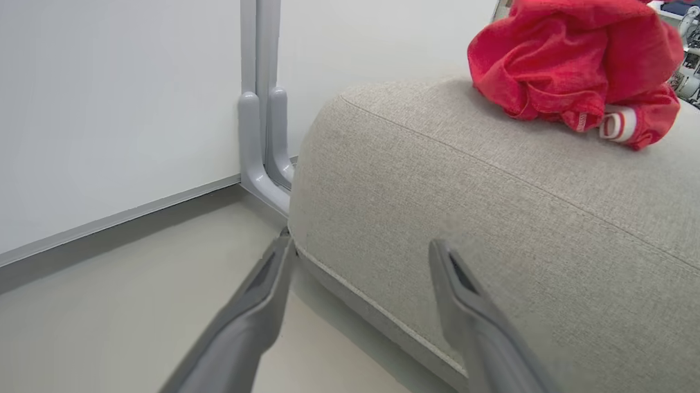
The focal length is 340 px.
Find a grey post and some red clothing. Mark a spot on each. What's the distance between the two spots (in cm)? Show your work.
Grey post: pixel (261, 117), depth ~ 64.2 cm
Red clothing: pixel (572, 62), depth ~ 29.7 cm
Gap across the image ~ 37.5 cm
Depth gap = 64.2 - 29.7 = 34.5 cm
Distance = sqrt(gap across the image**2 + depth gap**2) = sqrt(37.5**2 + 34.5**2) = 51.0 cm
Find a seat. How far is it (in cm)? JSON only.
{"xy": [566, 236], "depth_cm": 27.5}
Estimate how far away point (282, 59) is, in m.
0.61
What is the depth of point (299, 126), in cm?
73.9
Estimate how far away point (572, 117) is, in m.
0.32
